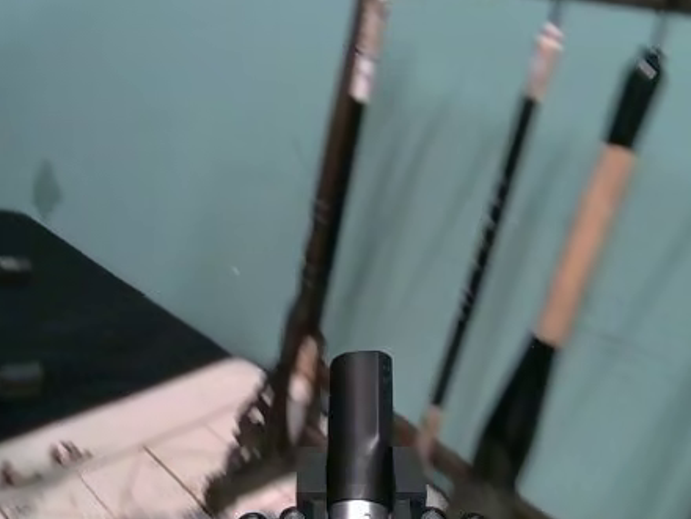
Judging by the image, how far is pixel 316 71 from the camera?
0.469m

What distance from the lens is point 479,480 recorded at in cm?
27.7

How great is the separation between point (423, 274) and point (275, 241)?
144 mm

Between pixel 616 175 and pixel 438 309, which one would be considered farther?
pixel 438 309

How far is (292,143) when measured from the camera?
494 millimetres

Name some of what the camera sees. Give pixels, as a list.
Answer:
- water-based marker (363, 436)

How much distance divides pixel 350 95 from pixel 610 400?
239 mm

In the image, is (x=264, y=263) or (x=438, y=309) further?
(x=264, y=263)

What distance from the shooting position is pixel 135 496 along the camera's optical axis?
38.9 cm

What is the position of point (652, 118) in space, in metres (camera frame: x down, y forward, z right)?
(-0.076, 0.336, 0.165)

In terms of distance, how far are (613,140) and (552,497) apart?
0.885 ft

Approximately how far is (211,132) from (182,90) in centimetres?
5.1

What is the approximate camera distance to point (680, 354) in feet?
1.137

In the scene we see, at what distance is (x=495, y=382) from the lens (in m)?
0.418

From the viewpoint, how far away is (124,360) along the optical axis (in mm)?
521

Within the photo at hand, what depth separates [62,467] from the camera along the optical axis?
399mm

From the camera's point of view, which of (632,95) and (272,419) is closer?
(632,95)

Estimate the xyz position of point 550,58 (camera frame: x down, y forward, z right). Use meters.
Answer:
(-0.079, 0.247, 0.081)
